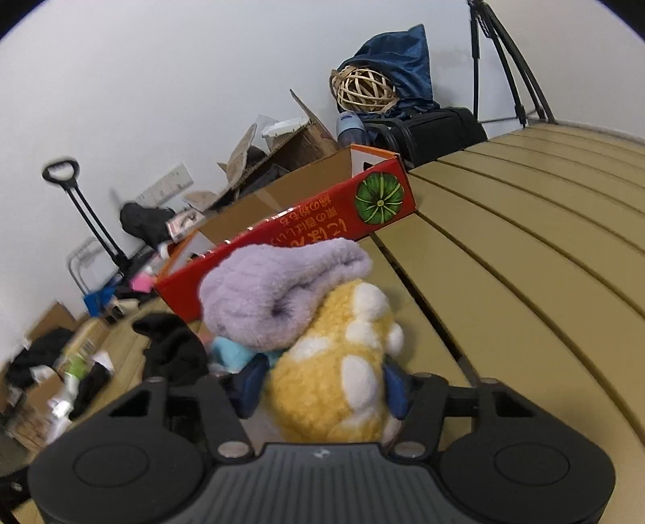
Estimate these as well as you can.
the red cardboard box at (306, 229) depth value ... 32.0 cm.
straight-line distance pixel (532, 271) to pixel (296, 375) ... 17.9 cm.
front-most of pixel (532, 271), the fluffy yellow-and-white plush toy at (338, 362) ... The fluffy yellow-and-white plush toy at (338, 362).
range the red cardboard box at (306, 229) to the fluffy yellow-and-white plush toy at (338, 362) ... 22.9 cm.
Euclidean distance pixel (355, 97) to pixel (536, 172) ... 66.8 cm.
